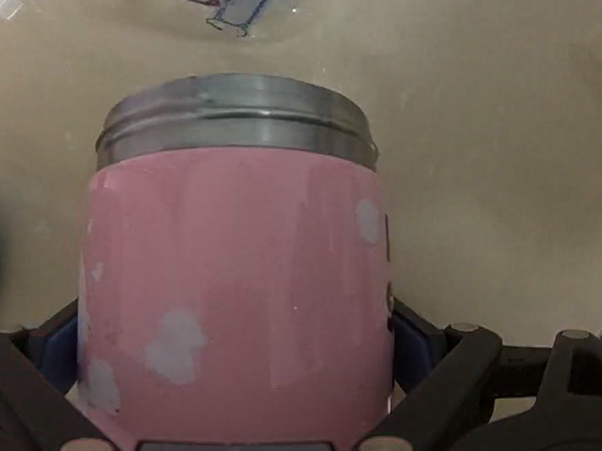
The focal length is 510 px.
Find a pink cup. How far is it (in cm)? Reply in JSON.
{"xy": [234, 262], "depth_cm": 9.3}
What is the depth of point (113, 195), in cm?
10.4
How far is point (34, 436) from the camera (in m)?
0.062
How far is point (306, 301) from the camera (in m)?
0.093
